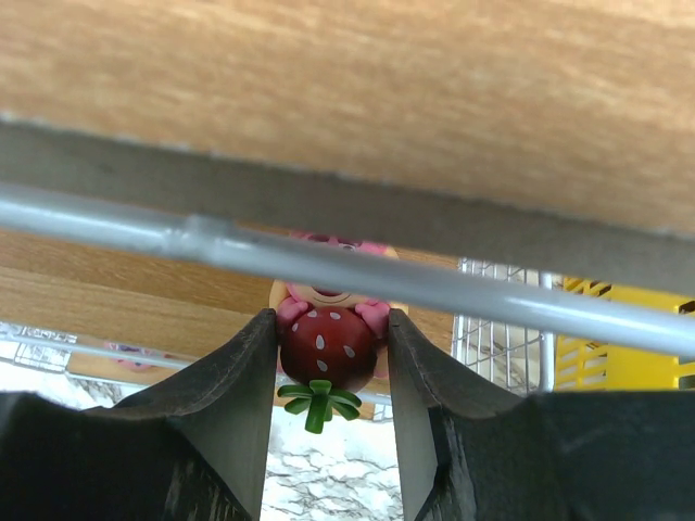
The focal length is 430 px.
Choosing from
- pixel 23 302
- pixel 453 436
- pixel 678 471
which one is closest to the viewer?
pixel 678 471

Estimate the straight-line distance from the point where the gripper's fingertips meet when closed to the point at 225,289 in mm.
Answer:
61

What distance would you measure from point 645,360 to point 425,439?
0.968ft

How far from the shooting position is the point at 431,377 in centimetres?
8.6

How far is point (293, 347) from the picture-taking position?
0.439 ft

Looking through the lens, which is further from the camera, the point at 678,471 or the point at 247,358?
the point at 247,358

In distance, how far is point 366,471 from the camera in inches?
15.56

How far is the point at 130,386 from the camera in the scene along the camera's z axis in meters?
0.401

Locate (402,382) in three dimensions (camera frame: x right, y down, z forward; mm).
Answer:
(12, 28, 99)

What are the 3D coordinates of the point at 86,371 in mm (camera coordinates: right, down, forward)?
(-247, 102, 394)

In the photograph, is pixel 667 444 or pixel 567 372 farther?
pixel 567 372

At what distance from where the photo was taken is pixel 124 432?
46 mm

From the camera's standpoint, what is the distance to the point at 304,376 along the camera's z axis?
134 mm

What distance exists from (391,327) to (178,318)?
10.0cm

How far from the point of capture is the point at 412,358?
9.7 centimetres

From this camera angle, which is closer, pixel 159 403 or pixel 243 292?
pixel 159 403

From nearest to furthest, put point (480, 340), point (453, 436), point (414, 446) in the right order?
1. point (453, 436)
2. point (414, 446)
3. point (480, 340)

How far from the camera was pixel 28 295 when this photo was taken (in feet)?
0.582

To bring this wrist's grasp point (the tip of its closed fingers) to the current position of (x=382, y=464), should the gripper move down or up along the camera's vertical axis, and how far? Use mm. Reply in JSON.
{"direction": "down", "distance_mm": 170}

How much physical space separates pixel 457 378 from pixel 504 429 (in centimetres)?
4.4

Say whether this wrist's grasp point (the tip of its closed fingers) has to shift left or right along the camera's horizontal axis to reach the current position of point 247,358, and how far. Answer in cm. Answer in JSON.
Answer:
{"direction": "left", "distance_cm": 1.8}

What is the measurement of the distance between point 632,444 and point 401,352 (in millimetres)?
73

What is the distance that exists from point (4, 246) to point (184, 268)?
0.079m

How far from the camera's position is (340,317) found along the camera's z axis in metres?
0.136

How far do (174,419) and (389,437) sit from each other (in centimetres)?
38.4

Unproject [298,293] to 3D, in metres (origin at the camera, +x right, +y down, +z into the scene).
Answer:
(-0.017, 0.010, 0.142)

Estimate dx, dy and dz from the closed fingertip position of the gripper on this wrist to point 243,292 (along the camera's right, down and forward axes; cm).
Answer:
(-4.0, -0.7, 3.6)
